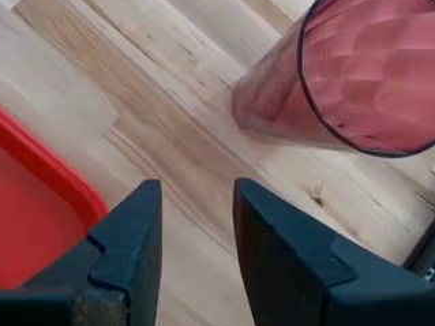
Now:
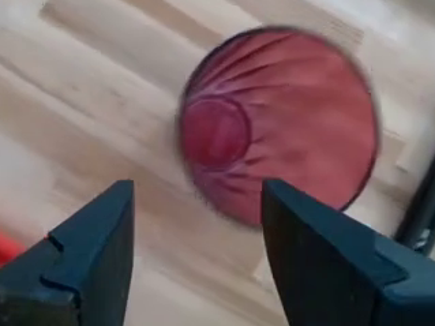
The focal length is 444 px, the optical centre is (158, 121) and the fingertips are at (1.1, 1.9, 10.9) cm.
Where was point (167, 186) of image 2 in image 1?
[221, 146]
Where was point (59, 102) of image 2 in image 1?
[132, 47]
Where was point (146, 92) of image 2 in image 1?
[217, 55]
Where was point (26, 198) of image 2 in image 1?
[85, 129]
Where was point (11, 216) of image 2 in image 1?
[67, 143]
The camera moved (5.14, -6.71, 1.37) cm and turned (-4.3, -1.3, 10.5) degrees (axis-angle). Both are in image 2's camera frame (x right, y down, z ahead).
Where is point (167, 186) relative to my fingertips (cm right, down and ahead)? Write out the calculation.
Match in image 1: (221, 146)
Lens distortion: small
Without the rotation = (221, 146) rotated by (4.3, 1.3, -10.5) degrees = (232, 100)
Shift in y = 100 - 186 = -86 px
Pixels from centre = 100 - 121 = -21 px
Depth = (focal length * move down - pixels from centre * move ahead) / shift = (444 * (-6.71) - (-21) * 1.37) / (-86) = (-2979.24 - (-28.77)) / (-86) = -2950.47 / (-86) = 34.3 cm
Right of the camera = (x - centre x) * depth / focal length = (167 - 158) * 34.3 / 444 = 0.7 cm
Down from the camera = (y - centre y) * depth / focal length = (186 - 121) * 34.3 / 444 = 5.0 cm
From the fingertips = (right, down, depth) - fingertips = (0.7, 5.0, 34.3) - (1.1, 1.9, 10.9) = (-0.4, 3.1, 23.4) cm
Between the fingers? no
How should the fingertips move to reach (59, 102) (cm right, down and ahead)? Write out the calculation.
Match in image 1: (132, 47)
Lens distortion: small
Without the rotation = (132, 47) rotated by (4.3, 1.3, -10.5) degrees = (125, 18)
Shift in y = 18 - 102 = -84 px
Pixels from centre = 18 - 121 = -103 px
Depth = (focal length * move down - pixels from centre * move ahead) / shift = (444 * (-6.71) - (-103) * 1.37) / (-84) = (-2979.24 - (-141.11)) / (-84) = -2838.13 / (-84) = 33.8 cm
Right of the camera = (x - centre x) * depth / focal length = (59 - 158) * 33.8 / 444 = -7.5 cm
Down from the camera = (y - centre y) * depth / focal length = (102 - 121) * 33.8 / 444 = -1.4 cm
From the fingertips = (right, down, depth) - fingertips = (-7.5, -1.4, 33.8) - (1.1, 1.9, 10.9) = (-8.6, -3.3, 22.9) cm
Between the fingers? no
